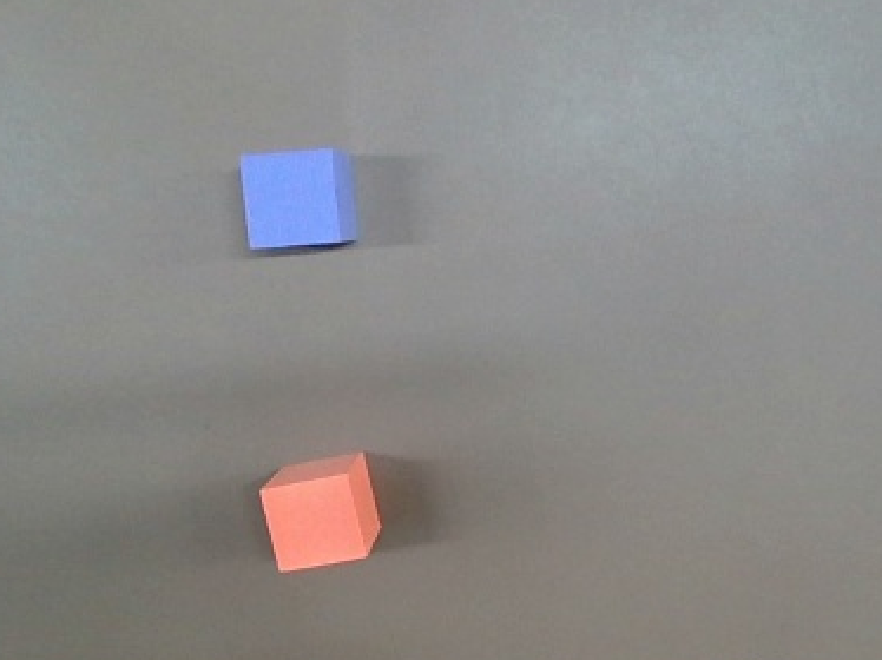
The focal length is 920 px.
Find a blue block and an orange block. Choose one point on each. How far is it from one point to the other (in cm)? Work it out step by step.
Blue block: at (300, 192), depth ~ 58.1 cm
Orange block: at (317, 503), depth ~ 61.7 cm
Difference in the image plane ~ 20.4 cm
Depth difference = 61.7 - 58.1 = 3.6 cm
Straight-line distance = sqrt(difference in the image plane**2 + depth difference**2) = sqrt(20.4**2 + 3.6**2) = 20.7 cm
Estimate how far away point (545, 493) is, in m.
0.676
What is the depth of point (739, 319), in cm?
65.2
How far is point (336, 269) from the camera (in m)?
0.655
